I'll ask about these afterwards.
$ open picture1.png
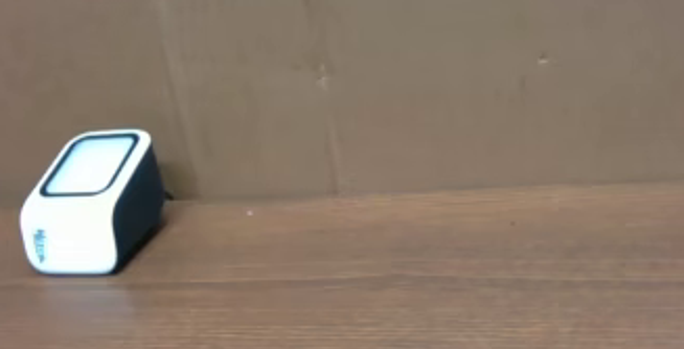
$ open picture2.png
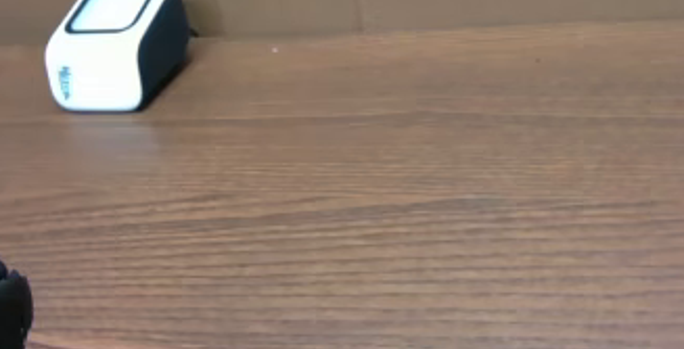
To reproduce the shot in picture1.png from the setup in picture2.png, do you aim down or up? Up
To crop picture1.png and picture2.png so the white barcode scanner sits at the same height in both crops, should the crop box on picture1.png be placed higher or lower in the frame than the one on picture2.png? Lower
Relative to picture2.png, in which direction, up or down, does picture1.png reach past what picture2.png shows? Up
